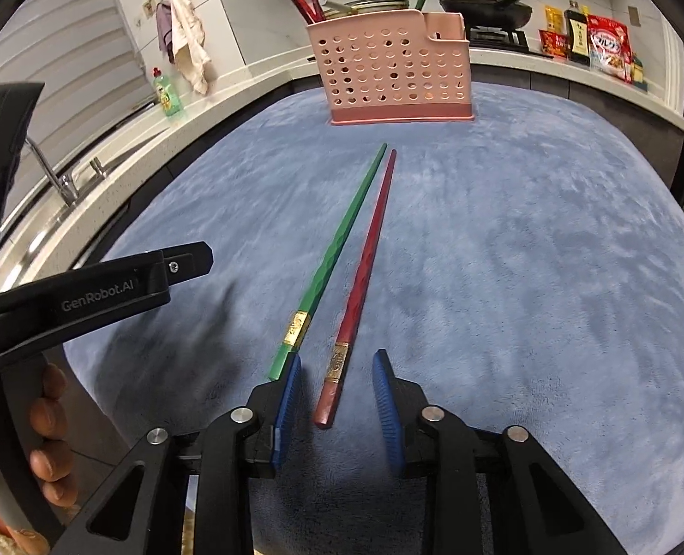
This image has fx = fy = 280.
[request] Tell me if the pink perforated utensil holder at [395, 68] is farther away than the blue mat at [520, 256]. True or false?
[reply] true
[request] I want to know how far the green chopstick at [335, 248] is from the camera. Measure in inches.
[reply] 7.0
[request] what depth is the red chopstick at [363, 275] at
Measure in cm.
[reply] 15.8
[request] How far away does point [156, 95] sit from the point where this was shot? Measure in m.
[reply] 0.801
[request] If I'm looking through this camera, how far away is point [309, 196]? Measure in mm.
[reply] 229
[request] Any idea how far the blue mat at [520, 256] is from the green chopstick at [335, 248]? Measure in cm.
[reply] 11.5
